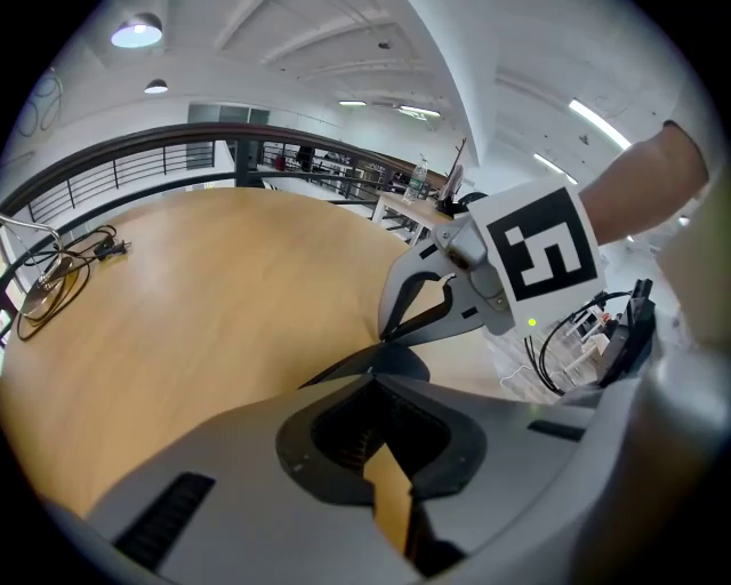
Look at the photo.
Compute the depth of the spot at pixel column 274, row 241 in camera coordinates.
a: 11.6 in
b: 2.7 in
c: 5.6 in
d: 1.3 in
a
What's the depth to the case @ column 393, row 363?
a: 5.9 in
b: 2.9 in
c: 11.9 in
d: 1.4 in
a
Please estimate how far the spot at pixel column 274, row 241 lies from the case @ column 393, row 363.
a: 11.7 in
b: 5.4 in
c: 54.6 in
d: 25.3 in
a
Does the spot at pixel column 423, row 274 or the spot at pixel column 315, row 328 sit farther from the camera?
a: the spot at pixel column 315, row 328
b: the spot at pixel column 423, row 274
a
i need the depth for the spot at pixel column 234, row 367
a: 5.1 in
b: 1.8 in
c: 3.1 in
a
Is the spot at pixel column 517, row 254 farther from the camera than the spot at pixel column 392, row 251, or is it the other way around?
a: the spot at pixel column 517, row 254
b: the spot at pixel column 392, row 251
b
Could you work out the distance between the spot at pixel column 423, row 274 and the spot at pixel column 234, row 367?
a: 7.8 in
b: 23.1 in
c: 16.1 in
d: 11.2 in
a
Could you estimate how far the spot at pixel column 241, row 366 is from the camera?
a: 5.3 in
b: 3.1 in
c: 15.5 in
d: 9.1 in
a
